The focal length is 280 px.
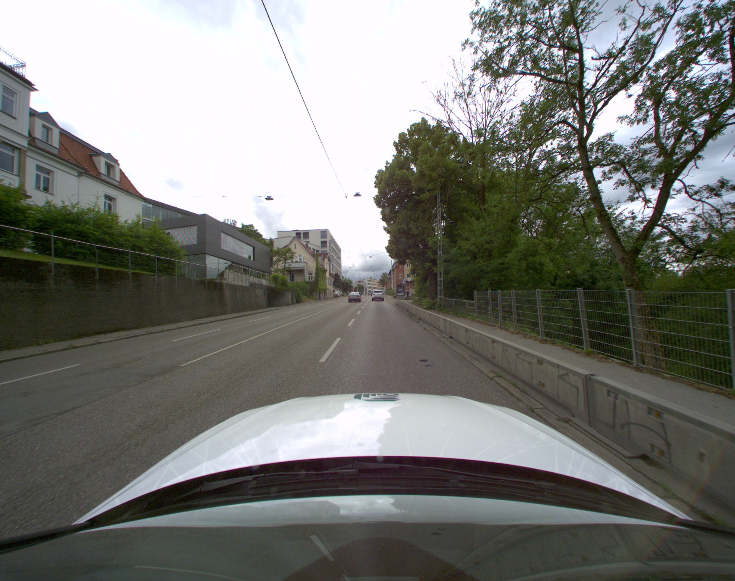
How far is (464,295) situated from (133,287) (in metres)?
18.9

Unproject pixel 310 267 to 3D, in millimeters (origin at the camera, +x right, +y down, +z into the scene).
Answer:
(-13284, -4494, 59018)

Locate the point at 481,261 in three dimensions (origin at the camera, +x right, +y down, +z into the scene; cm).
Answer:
(637, -159, 1607)

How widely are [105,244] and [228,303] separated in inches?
337

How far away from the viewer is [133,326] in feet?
43.4

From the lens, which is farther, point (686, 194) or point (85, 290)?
point (85, 290)

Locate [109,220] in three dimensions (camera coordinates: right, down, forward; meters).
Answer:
(-14.46, -3.69, 15.14)

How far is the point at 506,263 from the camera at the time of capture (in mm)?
14756

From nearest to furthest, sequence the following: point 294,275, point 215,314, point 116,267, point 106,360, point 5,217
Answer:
1. point 106,360
2. point 5,217
3. point 116,267
4. point 215,314
5. point 294,275

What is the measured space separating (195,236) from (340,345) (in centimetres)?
2971

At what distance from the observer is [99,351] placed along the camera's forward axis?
27.2ft

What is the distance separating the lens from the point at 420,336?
9.10 m

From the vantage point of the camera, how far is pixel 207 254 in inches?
1187

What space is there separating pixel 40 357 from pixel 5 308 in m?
2.56

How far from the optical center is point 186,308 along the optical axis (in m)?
17.1

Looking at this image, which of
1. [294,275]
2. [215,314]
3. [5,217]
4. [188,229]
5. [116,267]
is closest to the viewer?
[5,217]

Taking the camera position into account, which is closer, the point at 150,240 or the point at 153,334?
the point at 153,334

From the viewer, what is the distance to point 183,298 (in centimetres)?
1709

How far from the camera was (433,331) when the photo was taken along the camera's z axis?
9.67 metres

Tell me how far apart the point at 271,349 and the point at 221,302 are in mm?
16535

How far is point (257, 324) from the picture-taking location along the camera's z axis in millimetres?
13488

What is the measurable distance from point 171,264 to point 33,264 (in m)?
10.1

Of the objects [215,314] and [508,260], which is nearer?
[508,260]
